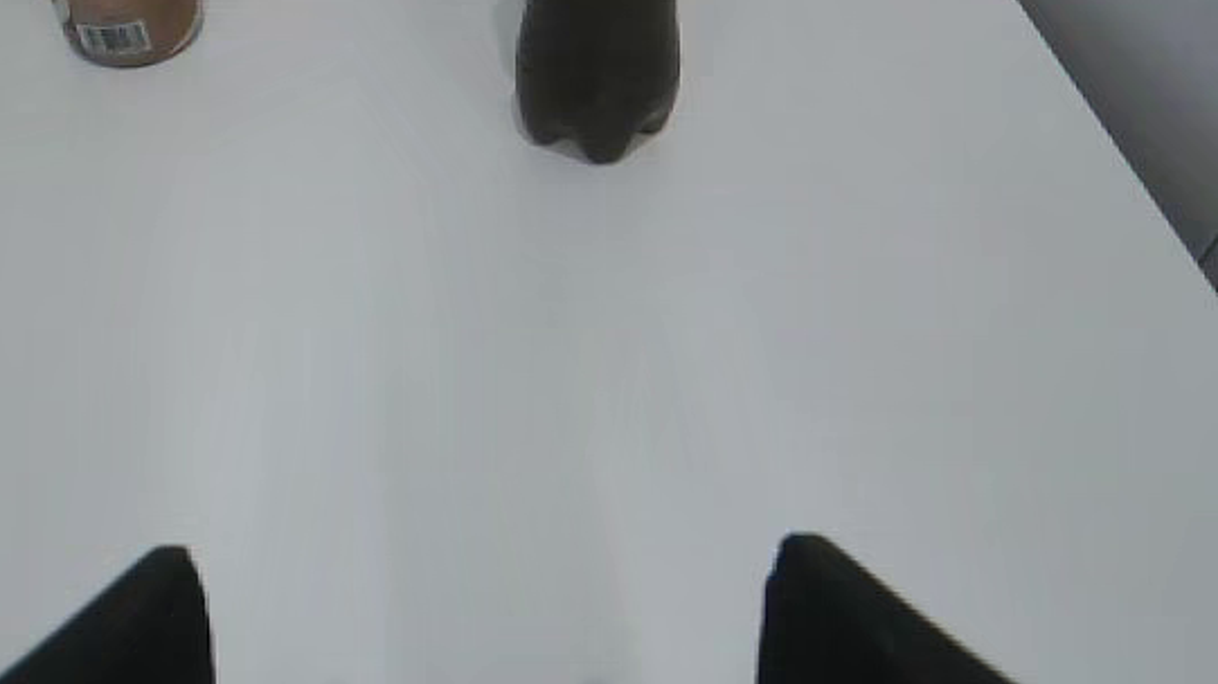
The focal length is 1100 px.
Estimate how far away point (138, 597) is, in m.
0.103
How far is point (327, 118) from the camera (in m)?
0.414
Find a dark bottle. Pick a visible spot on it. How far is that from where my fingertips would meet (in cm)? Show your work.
Where the fingertips would meet: pixel (492, 627), depth ≈ 12.1 cm
Dark bottle: pixel (599, 59), depth ≈ 35.9 cm
Ahead = object depth − fingertip depth = 35.9 − 12.1 = 23.8 cm
Right of the fingertips ≈ 3.3 cm
Down from the fingertips ≈ -13.4 cm
Straight-line distance = √(ahead² + right² + down²) = √(23.8² + 3.3² + (-13.4)²) = 27.5 cm
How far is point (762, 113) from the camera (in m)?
0.411
